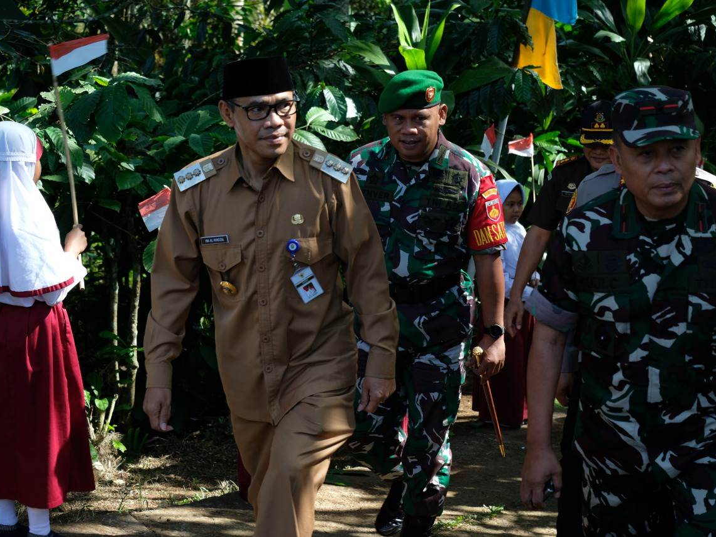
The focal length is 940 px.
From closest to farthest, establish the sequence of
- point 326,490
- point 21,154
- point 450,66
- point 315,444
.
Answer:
point 315,444 → point 21,154 → point 326,490 → point 450,66

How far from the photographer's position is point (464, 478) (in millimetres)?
5838

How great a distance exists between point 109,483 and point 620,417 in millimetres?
3753

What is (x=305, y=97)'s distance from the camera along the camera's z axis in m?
6.20

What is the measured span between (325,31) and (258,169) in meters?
3.25

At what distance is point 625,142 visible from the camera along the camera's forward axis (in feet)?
9.27

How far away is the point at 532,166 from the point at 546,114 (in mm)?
391

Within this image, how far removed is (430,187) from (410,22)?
284cm

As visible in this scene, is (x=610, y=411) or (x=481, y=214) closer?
(x=610, y=411)

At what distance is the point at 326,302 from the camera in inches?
140

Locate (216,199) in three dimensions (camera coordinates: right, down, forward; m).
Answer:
(-0.54, -0.26, 3.61)

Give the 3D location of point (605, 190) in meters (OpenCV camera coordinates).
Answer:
(1.09, -0.35, 4.14)

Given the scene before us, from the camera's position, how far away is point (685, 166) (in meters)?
2.78

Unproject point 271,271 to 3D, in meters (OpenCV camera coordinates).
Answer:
(-0.32, 0.01, 3.50)

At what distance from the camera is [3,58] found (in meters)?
6.52

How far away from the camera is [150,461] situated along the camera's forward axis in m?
6.19

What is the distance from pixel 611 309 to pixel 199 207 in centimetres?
164

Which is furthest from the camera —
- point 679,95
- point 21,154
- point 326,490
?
point 326,490

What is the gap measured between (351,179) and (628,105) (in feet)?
3.93

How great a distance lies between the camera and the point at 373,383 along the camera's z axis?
355 cm

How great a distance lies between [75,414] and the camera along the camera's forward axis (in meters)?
4.68

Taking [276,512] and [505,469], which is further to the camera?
[505,469]
